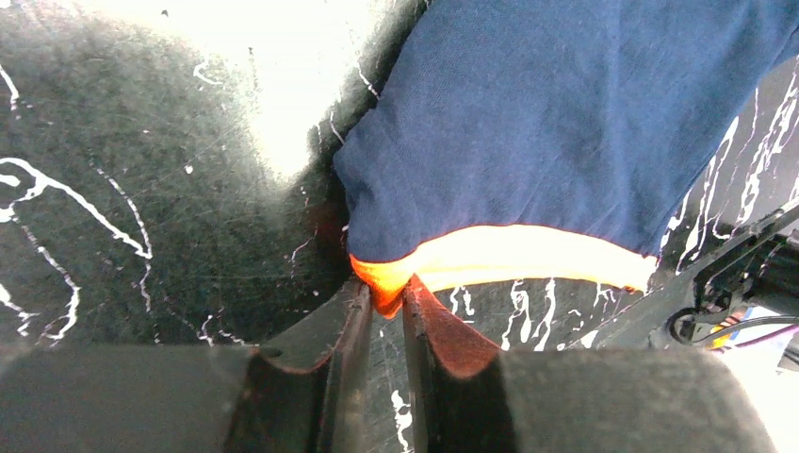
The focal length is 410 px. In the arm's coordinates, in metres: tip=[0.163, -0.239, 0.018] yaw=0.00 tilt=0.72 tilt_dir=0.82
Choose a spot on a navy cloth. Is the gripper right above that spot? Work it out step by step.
Navy cloth: at (553, 113)
Where the gripper would land: (385, 278)
Error right in the image ≈ 0.068 m
Error up in the image ≈ 0.056 m
Image right, in the arm's axes = (cos(yaw), sin(yaw)) = (cos(0.00), sin(0.00)) = (1.000, 0.000)
Image up, in the arm's axes = (-sin(yaw), cos(yaw)) = (0.000, 1.000)
Move = error right × image right + error up × image up = 0.068 × (1.000, 0.000) + 0.056 × (0.000, 1.000) = (0.068, 0.056) m
Goal = tip + move = (0.163, -0.239) + (0.068, 0.056) = (0.231, -0.183) m
Distance to move = √(0.068² + 0.056²) = 0.088 m
Lined up (within 0.02 m)? 0.088 ≥ 0.02, so no
